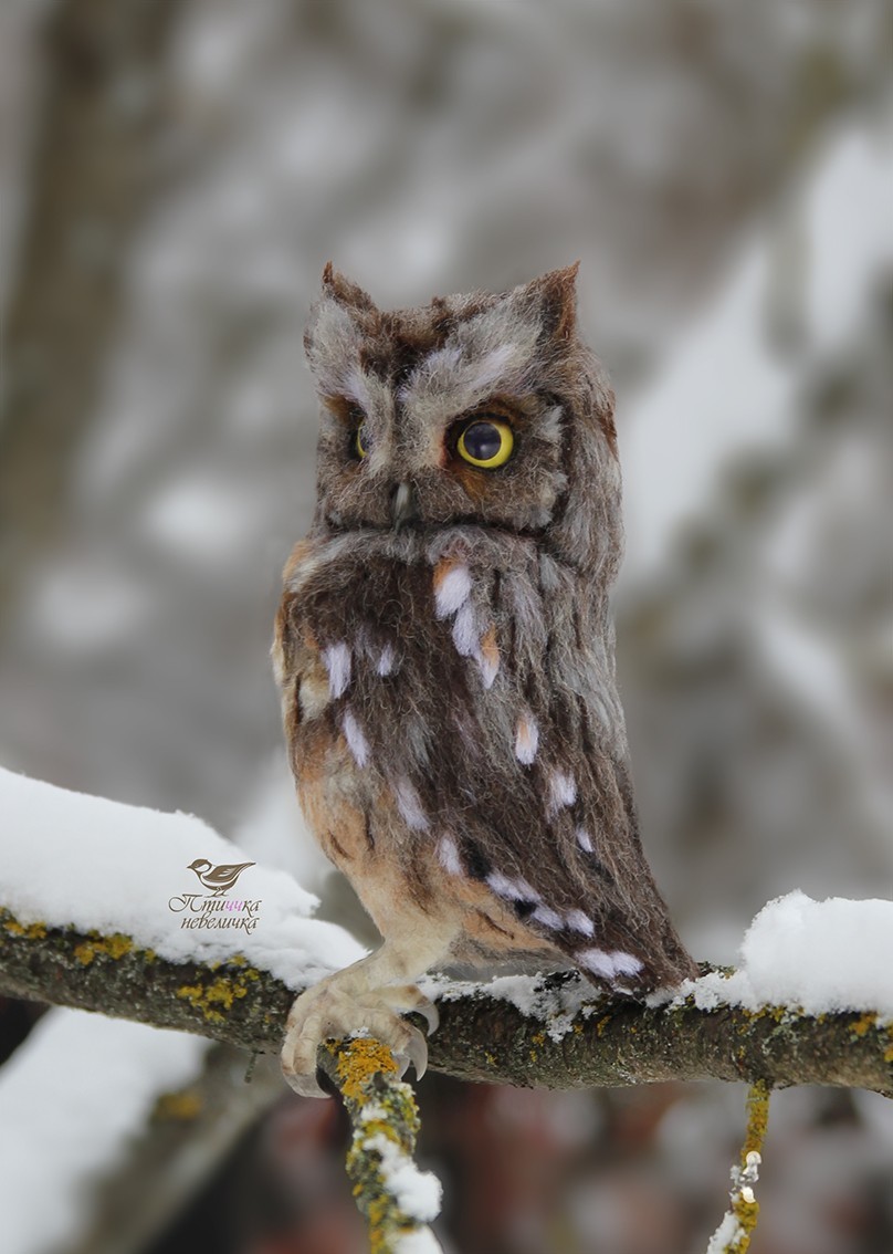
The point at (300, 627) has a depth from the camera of 46 cm.
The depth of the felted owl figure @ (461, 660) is 44 cm.
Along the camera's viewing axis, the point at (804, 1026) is 40 cm out.
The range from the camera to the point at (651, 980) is 43 cm.
